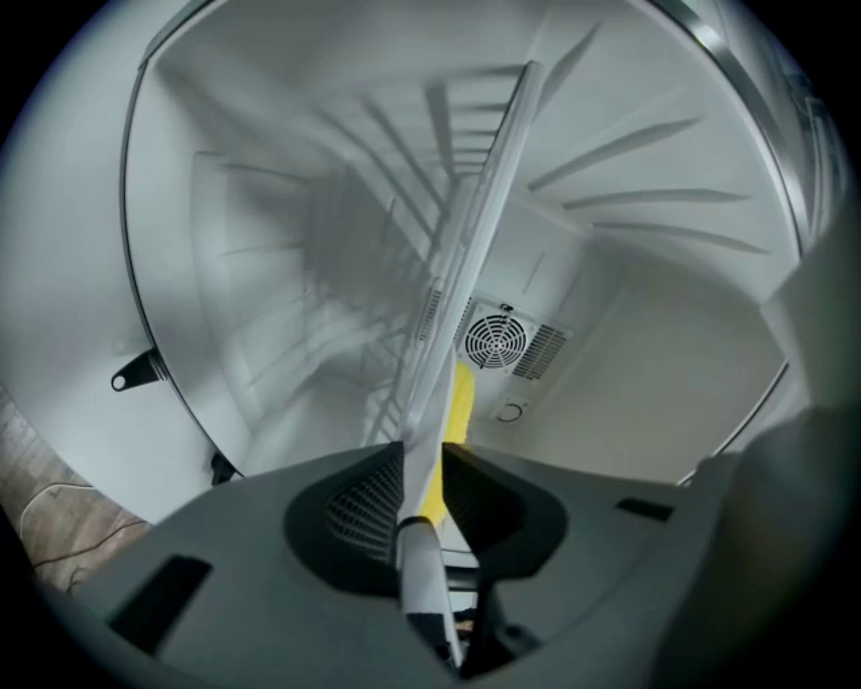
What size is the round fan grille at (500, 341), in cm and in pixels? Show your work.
Real size ≈ 8.3 cm
Endpoints: (464, 341), (525, 341)
Apparent size = 525 − 464 = 61 px
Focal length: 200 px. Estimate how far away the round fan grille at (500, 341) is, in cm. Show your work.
Distance = focal length × real size ÷ apparent size = 200 × 8.3 ÷ 61 = 27.2 cm
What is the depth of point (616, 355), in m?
0.201
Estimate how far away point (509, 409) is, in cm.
33.6
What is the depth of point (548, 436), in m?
0.279
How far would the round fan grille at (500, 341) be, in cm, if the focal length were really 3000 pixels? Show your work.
Distance = focal length × real size ÷ apparent size = 3000 × 8.3 ÷ 61 = 408.2 cm
